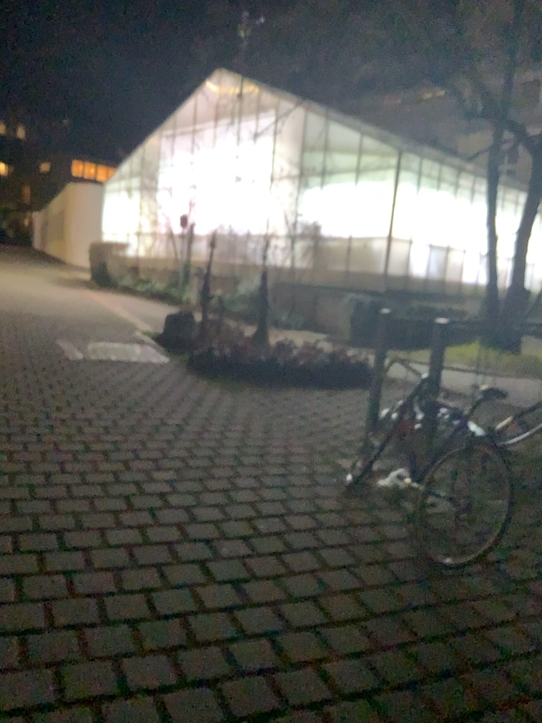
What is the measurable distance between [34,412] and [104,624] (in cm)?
283

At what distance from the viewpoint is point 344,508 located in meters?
3.67

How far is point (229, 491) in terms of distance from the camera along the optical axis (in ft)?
12.3

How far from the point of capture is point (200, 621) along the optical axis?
94.3 inches

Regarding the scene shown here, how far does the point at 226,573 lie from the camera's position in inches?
109

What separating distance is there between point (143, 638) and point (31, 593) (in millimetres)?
533

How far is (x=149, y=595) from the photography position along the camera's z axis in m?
2.51

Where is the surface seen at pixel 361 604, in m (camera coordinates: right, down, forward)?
(0.40, 1.10, 2.66)

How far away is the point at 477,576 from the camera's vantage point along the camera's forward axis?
305 centimetres

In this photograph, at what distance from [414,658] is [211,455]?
230cm

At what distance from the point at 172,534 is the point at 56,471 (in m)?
1.03

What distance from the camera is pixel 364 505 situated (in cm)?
375

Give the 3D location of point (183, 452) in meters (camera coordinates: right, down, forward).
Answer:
(-0.62, 0.70, 4.36)

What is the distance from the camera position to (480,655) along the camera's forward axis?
2410mm

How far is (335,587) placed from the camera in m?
2.78

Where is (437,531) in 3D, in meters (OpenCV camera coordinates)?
(0.96, 1.02, 3.50)
